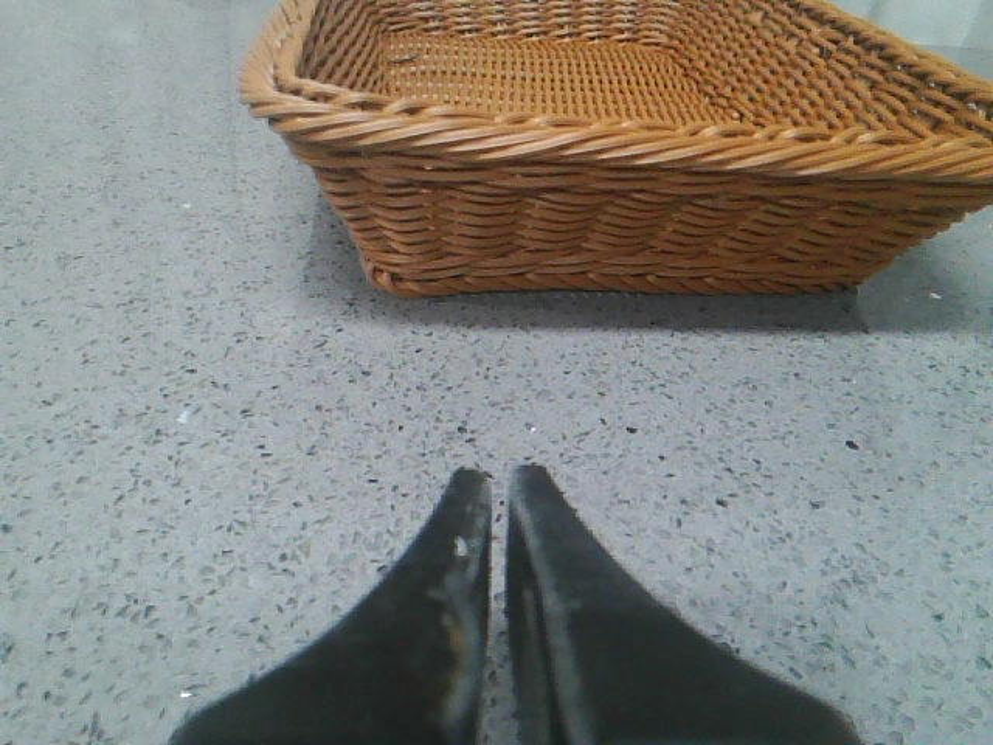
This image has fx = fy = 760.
To touch the brown wicker basket at column 621, row 187, the robot must shift its gripper 3.4 centimetres to the right, 3.9 centimetres up and 10.3 centimetres forward.
